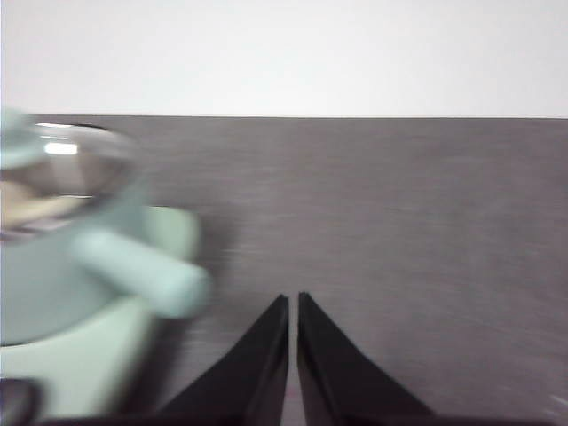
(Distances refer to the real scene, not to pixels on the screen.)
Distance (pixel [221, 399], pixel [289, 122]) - 66.1 centimeters
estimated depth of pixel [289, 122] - 70.3 centimeters
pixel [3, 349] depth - 25.8 centimeters
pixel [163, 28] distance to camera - 66.3 centimeters
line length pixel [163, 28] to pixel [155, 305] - 58.0 centimeters
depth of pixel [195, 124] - 70.2 centimeters
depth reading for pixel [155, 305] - 22.3 centimeters
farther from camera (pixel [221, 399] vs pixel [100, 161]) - Pixel [100, 161]
